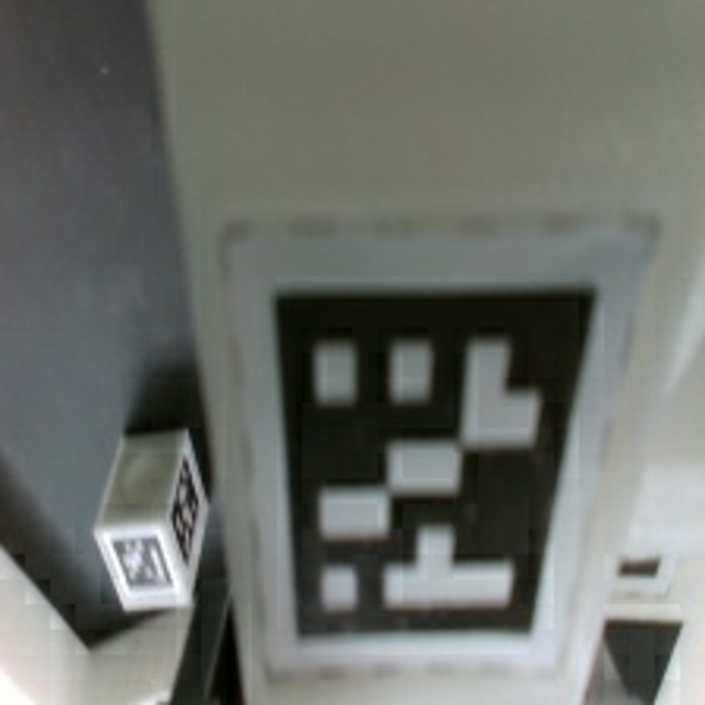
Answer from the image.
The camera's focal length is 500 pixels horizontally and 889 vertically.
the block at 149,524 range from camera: 7.8 in.
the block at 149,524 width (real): 1.8 in.
